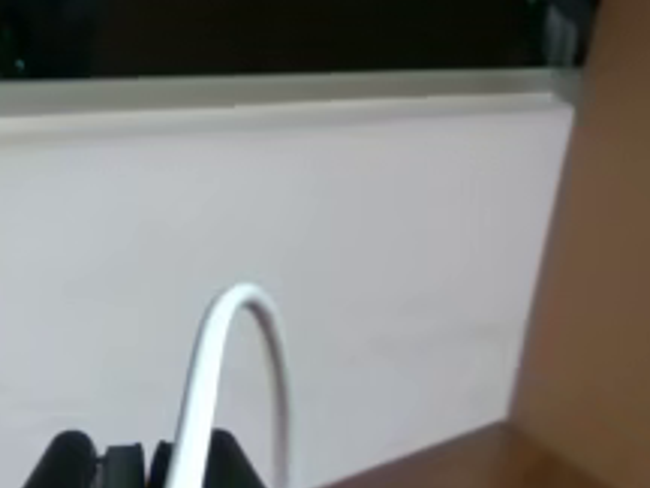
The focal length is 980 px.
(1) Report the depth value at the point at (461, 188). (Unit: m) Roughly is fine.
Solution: 0.94 m
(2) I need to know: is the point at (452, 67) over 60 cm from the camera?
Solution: yes
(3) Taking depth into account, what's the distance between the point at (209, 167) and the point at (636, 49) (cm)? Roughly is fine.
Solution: 48 cm
